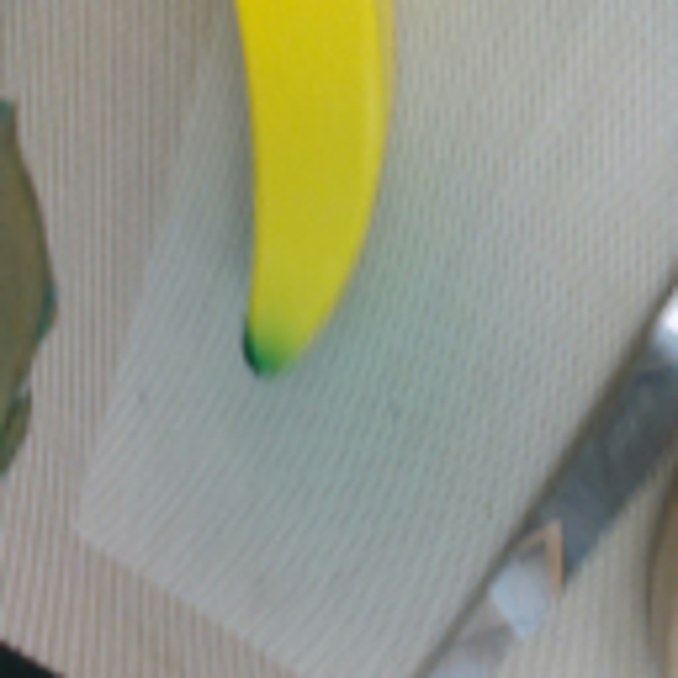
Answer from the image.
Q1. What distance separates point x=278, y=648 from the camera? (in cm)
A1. 15.9 centimeters

